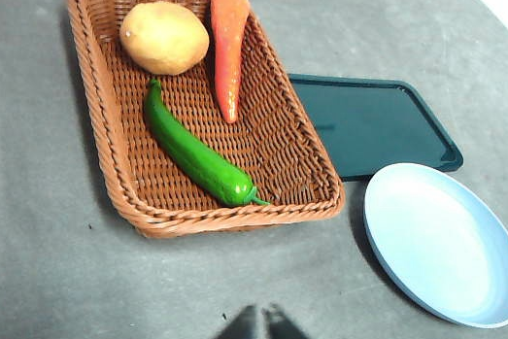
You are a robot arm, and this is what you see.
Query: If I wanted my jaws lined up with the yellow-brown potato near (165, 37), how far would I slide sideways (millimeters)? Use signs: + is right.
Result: -86
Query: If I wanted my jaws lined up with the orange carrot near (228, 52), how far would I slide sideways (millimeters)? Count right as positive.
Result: -33
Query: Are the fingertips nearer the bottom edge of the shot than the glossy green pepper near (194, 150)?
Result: Yes
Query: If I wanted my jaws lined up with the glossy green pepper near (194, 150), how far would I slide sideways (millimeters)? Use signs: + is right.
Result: -57
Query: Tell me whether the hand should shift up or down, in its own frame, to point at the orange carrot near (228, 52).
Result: up
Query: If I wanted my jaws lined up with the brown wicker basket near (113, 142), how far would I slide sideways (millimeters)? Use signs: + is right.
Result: -107
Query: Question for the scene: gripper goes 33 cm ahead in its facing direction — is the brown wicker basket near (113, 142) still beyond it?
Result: No
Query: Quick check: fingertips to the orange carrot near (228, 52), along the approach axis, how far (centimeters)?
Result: 35.5
